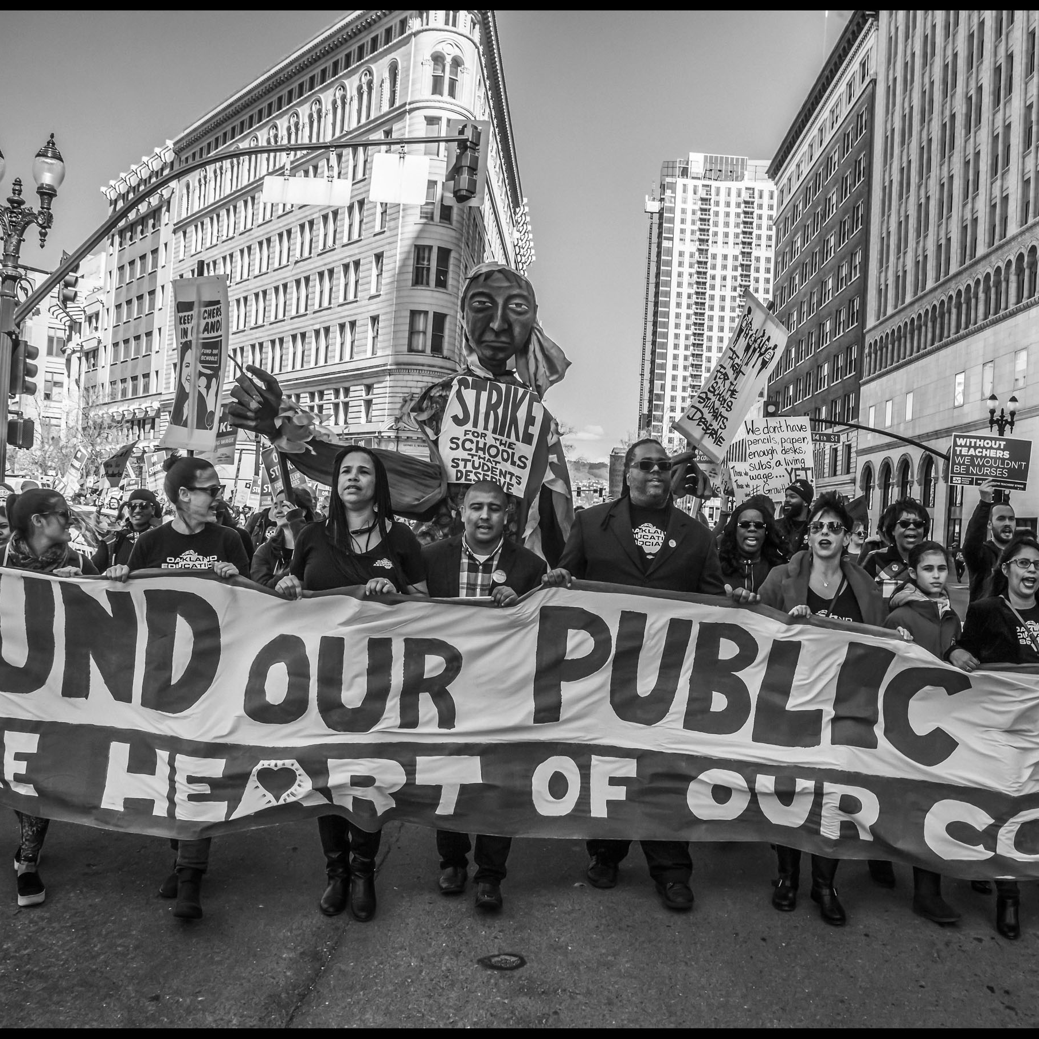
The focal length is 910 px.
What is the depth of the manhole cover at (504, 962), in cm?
355.3
